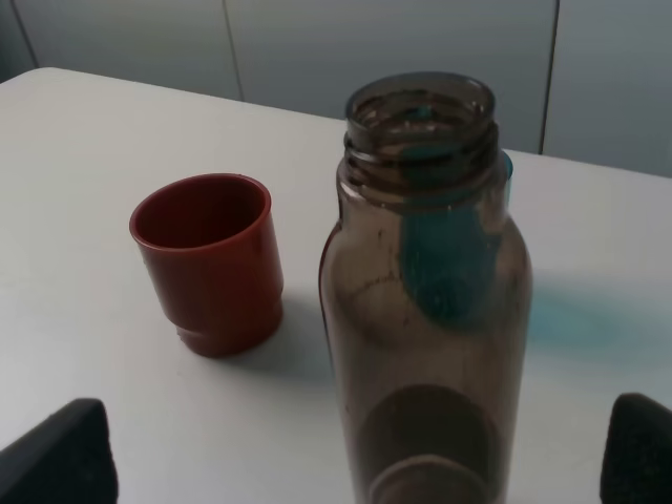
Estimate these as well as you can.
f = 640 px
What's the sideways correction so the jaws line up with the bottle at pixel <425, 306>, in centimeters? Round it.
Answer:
Estimate: 2 cm to the right.
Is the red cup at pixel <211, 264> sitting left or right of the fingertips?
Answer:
Left, no doubt.
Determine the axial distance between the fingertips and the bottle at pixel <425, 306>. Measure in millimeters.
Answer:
Approx. 57 mm.
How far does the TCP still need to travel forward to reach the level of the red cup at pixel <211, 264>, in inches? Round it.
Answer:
Roughly 8 in ahead of the tips.
